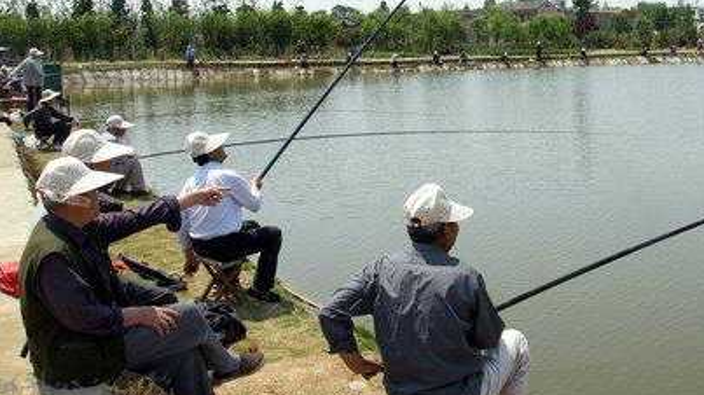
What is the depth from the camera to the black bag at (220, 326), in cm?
525.0
